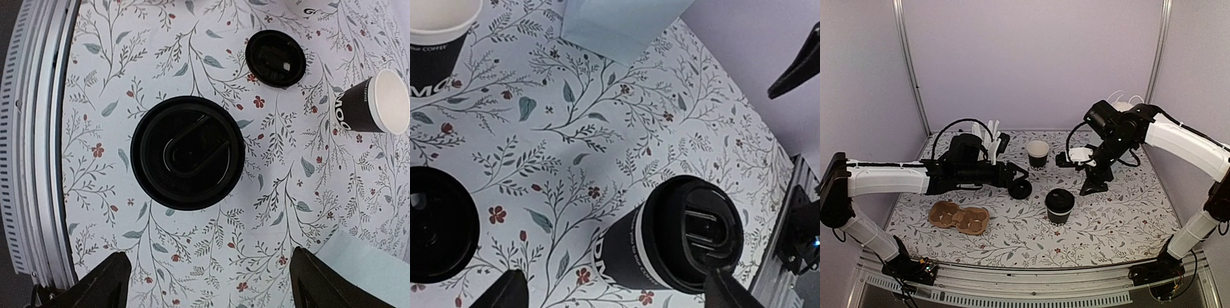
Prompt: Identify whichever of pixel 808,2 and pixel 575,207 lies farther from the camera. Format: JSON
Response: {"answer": "pixel 808,2"}

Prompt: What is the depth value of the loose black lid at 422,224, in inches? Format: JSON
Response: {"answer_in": 8.5}

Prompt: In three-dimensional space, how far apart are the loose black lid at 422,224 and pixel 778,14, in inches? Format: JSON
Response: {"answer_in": 26.6}

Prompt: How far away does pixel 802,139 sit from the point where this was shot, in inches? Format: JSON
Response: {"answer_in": 25.5}

